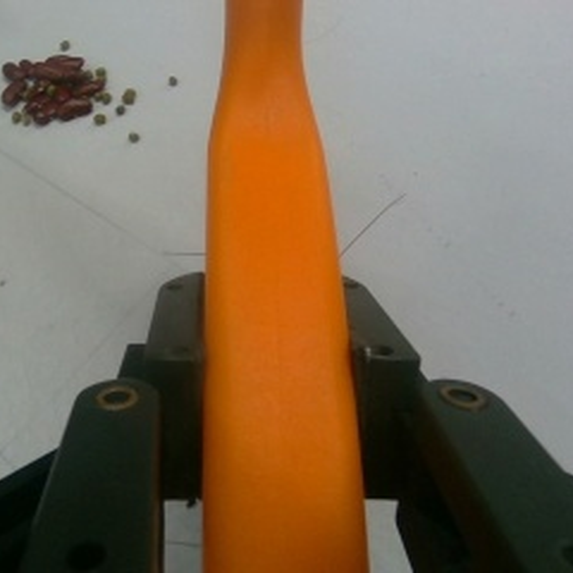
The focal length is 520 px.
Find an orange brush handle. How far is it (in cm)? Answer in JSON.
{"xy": [280, 478], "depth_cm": 7.1}
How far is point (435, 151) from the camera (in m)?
0.229
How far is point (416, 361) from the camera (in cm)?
7.7
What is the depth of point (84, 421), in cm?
6.6
